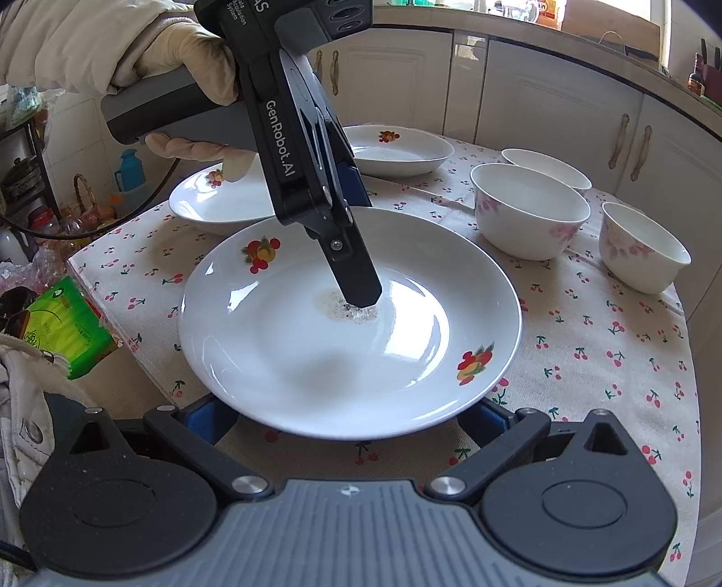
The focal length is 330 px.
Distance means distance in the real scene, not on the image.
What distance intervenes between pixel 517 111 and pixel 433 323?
721 mm

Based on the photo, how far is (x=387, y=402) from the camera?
0.136 meters

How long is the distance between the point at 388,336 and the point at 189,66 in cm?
18.1

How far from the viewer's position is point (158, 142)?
0.531 feet

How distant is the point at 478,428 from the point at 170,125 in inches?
8.76

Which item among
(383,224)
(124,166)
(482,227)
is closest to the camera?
(383,224)

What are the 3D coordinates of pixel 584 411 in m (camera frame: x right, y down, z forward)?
(0.131, 0.056, 0.147)

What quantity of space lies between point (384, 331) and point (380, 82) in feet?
2.769

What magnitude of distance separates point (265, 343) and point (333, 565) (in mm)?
130

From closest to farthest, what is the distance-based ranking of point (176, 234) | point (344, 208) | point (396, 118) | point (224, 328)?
point (344, 208) → point (224, 328) → point (176, 234) → point (396, 118)

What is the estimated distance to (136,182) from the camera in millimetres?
1303

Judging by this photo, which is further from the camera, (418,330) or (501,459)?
(418,330)

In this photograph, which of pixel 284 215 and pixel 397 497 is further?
pixel 284 215

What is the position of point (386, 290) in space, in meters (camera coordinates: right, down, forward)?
(0.021, -0.011, 0.189)

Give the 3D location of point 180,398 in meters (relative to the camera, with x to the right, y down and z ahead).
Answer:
(-0.087, 0.046, 0.154)

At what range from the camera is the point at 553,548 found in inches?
1.37

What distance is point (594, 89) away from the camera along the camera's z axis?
45.6 centimetres

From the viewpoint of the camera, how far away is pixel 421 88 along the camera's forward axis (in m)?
0.698

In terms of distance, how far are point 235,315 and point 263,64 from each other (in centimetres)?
12.1

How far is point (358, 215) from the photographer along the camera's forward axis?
214 millimetres

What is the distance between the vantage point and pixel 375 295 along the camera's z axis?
5.76 inches

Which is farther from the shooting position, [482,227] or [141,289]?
[482,227]

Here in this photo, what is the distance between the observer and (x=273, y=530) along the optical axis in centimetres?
4.3
